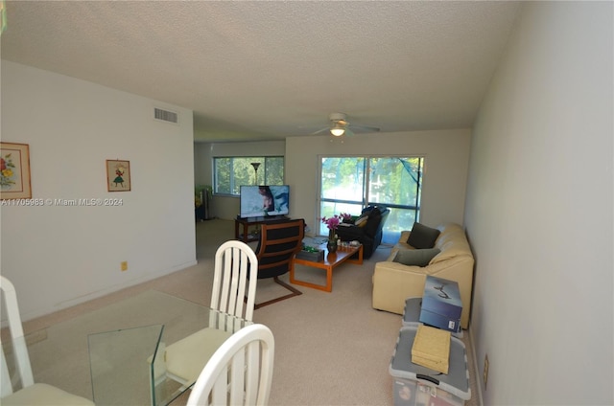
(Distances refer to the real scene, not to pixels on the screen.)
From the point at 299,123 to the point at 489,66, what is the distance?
118 inches

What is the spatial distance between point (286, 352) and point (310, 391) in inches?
17.5

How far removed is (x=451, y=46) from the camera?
6.21 ft

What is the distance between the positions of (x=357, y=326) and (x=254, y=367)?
2023 millimetres

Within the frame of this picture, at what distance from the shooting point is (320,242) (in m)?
4.59

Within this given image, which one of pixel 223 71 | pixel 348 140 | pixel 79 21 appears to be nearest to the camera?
pixel 79 21

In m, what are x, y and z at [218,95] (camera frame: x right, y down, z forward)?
(-1.03, -1.25, 3.13)

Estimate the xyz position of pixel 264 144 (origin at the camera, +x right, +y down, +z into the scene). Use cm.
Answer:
(-118, -163, 746)

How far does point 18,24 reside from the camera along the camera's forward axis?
5.78ft

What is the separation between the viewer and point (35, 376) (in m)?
1.56

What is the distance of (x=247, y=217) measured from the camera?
19.2ft

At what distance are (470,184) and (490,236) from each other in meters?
2.48

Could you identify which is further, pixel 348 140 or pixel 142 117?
pixel 348 140

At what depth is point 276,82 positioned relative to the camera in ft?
8.79

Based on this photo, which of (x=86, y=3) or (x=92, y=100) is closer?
(x=86, y=3)

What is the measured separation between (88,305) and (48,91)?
7.23 feet

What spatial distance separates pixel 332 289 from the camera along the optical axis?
11.5 feet

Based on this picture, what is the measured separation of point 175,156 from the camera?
3.82m

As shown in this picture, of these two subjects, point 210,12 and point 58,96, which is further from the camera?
point 58,96

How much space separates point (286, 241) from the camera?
3.07 metres

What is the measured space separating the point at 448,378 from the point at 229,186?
7534mm

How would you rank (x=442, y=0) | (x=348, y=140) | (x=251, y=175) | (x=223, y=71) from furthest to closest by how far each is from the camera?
(x=251, y=175) → (x=348, y=140) → (x=223, y=71) → (x=442, y=0)

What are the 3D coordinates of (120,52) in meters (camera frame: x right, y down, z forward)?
(-1.46, -1.18, 2.11)
